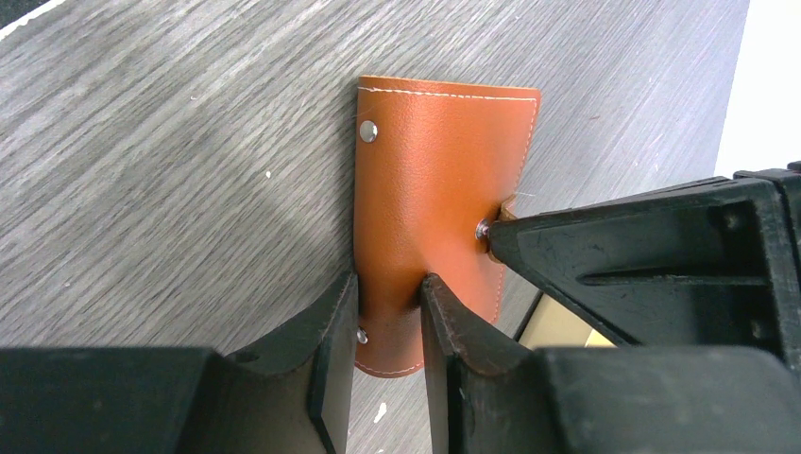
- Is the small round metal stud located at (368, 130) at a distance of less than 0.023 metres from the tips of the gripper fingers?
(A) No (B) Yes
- A
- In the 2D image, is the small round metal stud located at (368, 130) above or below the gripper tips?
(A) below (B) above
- B
